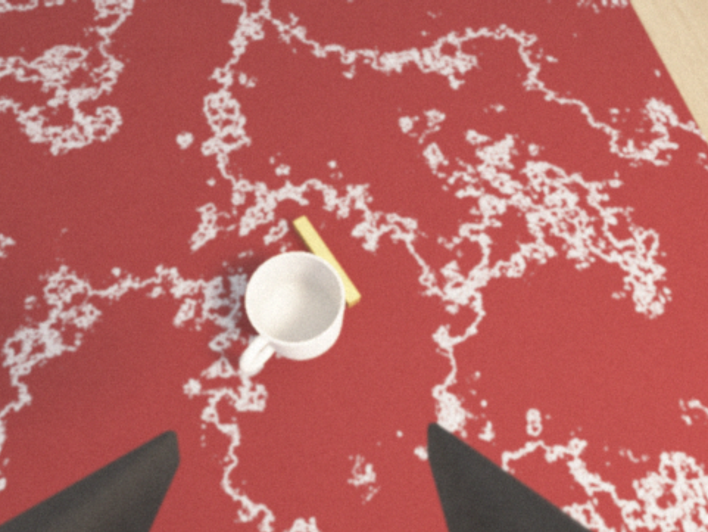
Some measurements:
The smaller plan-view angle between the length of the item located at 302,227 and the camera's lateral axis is 56°.
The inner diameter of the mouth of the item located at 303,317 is 0.087 meters.
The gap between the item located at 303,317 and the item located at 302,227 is 0.006 meters.
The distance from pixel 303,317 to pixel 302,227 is 0.105 meters.
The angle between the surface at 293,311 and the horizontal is 0°.
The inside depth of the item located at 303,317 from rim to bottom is 0.072 meters.
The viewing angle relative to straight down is 24°.
